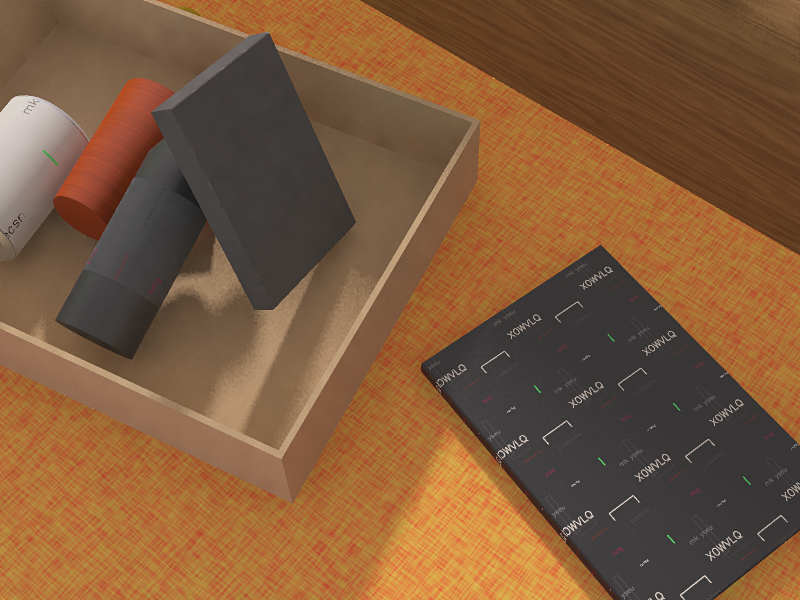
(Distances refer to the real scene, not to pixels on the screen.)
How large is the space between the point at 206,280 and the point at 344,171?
0.143 meters

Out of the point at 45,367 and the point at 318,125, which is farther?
the point at 318,125

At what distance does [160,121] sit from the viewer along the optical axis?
0.796 m

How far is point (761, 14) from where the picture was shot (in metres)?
1.056

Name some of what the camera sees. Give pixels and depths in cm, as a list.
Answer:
- bottle [136, 257]: 84.3 cm
- cup [112, 158]: 89.8 cm

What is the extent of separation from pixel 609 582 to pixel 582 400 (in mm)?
130

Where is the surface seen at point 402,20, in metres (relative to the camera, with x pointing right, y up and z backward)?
(0.003, 0.325, -1.419)

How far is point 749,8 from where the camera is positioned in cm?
106.0

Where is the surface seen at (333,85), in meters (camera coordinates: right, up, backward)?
(-0.051, 0.166, -0.941)

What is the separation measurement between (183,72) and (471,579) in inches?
19.38

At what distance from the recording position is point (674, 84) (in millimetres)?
1192

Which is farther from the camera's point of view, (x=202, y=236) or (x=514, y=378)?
(x=202, y=236)

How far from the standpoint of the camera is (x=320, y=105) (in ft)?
3.186

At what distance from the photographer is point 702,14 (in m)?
1.102

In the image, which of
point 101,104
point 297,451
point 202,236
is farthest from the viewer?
point 101,104

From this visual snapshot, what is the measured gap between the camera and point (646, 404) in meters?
0.847

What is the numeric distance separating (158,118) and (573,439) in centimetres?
35.1

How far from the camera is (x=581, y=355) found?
34.15 inches
